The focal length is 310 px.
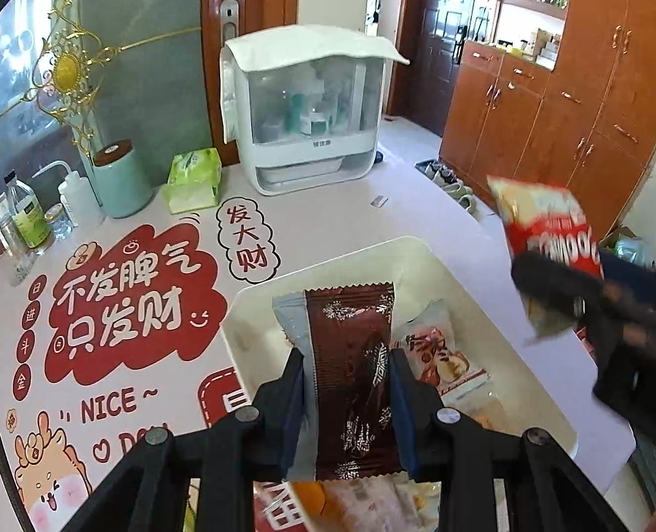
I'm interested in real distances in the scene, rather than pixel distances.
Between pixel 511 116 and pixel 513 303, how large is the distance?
5.222ft

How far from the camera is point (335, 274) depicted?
330mm

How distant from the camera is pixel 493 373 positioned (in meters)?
0.273

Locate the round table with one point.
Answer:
(8, 321)

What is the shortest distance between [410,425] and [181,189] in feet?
1.707

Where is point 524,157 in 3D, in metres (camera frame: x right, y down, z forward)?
(1.123, -0.647, 1.417)

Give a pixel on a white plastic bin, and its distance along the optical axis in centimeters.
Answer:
(532, 376), 22.4 centimeters

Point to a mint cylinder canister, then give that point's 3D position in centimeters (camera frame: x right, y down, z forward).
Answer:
(121,179), at (-37.9, -16.4, 44.8)

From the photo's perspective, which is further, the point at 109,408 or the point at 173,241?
the point at 173,241

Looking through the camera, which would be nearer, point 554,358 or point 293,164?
point 554,358

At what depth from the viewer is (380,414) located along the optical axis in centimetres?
10.1

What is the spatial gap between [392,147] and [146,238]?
2.254m

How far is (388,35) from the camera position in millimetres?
2340

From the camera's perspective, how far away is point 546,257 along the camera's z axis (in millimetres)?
92

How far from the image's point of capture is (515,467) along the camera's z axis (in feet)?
0.183

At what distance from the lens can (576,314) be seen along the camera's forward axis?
0.071 meters

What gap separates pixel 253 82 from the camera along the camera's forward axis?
1.232 ft

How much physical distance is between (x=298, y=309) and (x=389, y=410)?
5.1cm

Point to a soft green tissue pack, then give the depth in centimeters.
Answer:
[193, 179], 47.3 centimeters

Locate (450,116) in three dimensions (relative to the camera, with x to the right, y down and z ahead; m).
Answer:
(0.844, -1.069, 1.835)

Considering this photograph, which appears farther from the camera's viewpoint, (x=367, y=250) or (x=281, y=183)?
(x=281, y=183)
